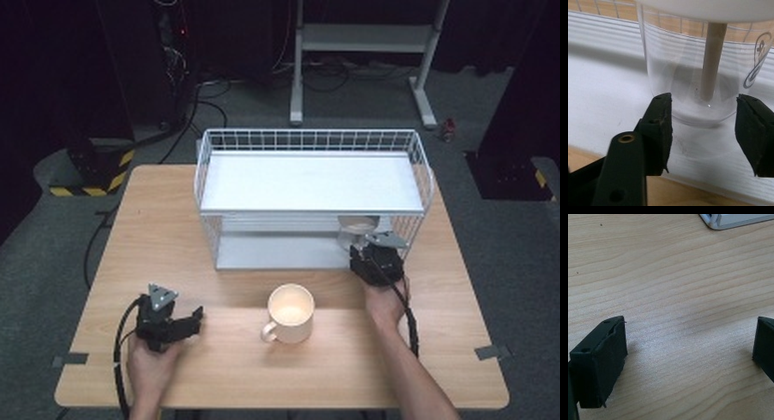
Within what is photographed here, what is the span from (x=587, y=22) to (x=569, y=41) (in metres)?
0.04

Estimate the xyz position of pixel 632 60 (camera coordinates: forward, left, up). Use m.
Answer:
(0.177, 0.035, 0.039)

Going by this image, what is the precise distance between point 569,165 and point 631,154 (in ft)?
0.33

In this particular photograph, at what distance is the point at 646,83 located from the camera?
6.26 inches

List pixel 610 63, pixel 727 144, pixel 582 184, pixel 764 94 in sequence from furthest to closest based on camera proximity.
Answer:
1. pixel 610 63
2. pixel 764 94
3. pixel 727 144
4. pixel 582 184

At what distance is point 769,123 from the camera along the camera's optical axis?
0.07m

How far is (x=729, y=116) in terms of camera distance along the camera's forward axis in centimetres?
13.0

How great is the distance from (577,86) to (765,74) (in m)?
0.16

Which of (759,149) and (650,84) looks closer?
(759,149)

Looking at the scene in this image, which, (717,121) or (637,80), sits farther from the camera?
(637,80)

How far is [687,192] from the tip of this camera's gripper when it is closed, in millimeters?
55

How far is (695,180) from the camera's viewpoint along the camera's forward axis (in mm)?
112

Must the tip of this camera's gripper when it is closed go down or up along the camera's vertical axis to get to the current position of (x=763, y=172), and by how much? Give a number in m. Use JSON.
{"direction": "down", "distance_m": 0.023}

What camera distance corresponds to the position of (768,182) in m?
0.11

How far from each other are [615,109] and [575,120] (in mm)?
29

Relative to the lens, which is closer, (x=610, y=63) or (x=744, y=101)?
(x=744, y=101)

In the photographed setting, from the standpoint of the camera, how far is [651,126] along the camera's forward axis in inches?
2.82

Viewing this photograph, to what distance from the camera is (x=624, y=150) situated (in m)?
0.06

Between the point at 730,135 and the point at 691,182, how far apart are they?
0.04 meters

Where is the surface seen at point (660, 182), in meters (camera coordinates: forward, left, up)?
(0.127, 0.007, -0.054)

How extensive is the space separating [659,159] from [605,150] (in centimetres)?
6.3

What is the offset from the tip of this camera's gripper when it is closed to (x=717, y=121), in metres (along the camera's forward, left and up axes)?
(0.023, -0.015, -0.007)

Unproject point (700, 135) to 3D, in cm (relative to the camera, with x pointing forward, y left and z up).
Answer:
(12.9, -2.1, -2.2)

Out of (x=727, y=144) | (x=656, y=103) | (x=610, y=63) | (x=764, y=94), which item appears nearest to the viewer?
(x=656, y=103)

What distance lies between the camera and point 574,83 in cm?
16.3

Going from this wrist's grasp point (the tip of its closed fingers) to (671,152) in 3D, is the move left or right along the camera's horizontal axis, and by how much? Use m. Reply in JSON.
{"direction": "left", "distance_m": 0.019}

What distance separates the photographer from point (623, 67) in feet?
0.56
